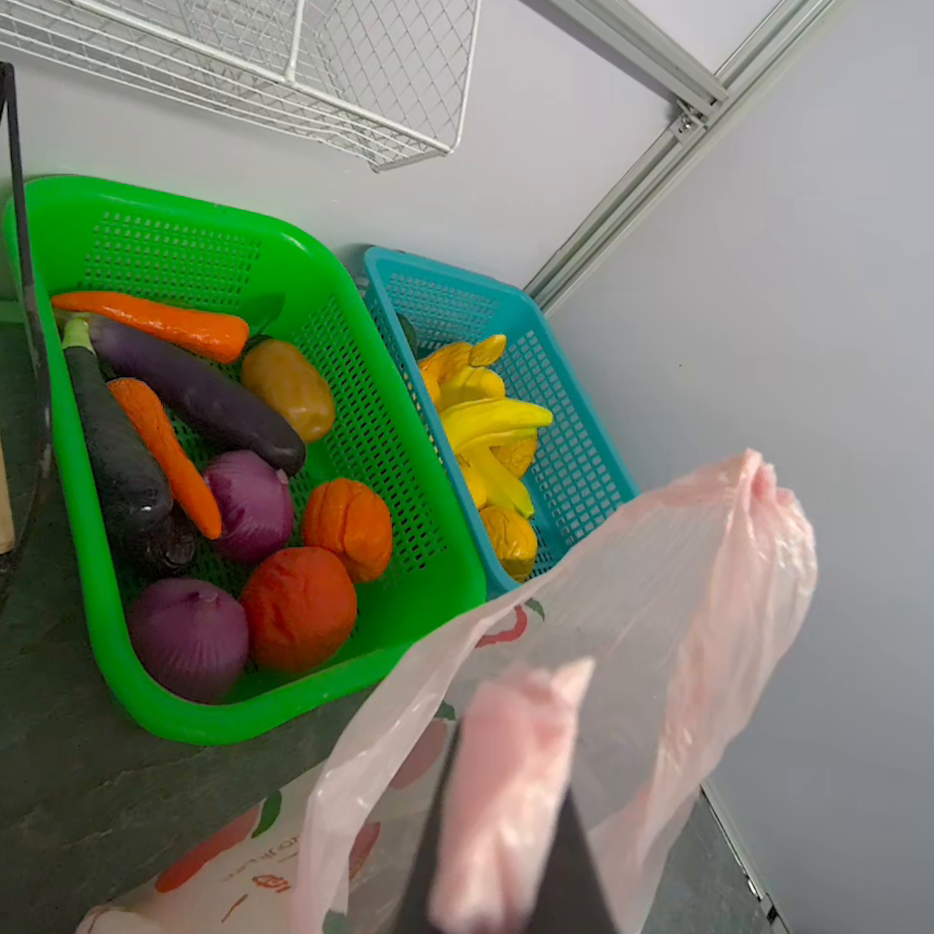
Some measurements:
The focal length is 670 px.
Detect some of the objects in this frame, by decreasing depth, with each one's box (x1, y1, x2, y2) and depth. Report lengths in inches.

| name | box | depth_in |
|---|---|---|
| blue plastic basket | [365, 248, 639, 597] | 29.2 |
| yellow banana | [465, 448, 534, 518] | 26.5 |
| yellow banana | [442, 398, 553, 453] | 24.6 |
| orange carrot | [52, 291, 250, 363] | 21.5 |
| purple eggplant | [89, 316, 306, 475] | 19.5 |
| green plastic basket | [28, 176, 484, 744] | 19.3 |
| orange pumpkin | [302, 478, 393, 584] | 19.0 |
| orange carrot | [108, 378, 222, 541] | 18.0 |
| purple onion | [204, 451, 295, 564] | 17.6 |
| orange pumpkin | [240, 547, 357, 674] | 16.5 |
| purple eggplant | [63, 324, 174, 582] | 14.8 |
| purple onion | [126, 579, 249, 704] | 14.6 |

